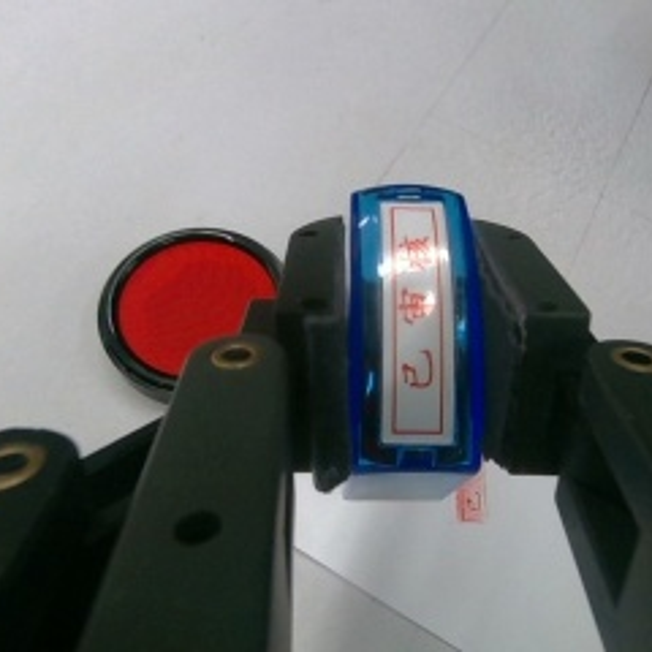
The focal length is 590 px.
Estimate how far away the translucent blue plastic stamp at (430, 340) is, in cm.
9.0
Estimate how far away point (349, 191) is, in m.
0.258
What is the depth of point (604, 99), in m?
0.310
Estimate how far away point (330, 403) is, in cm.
8.6
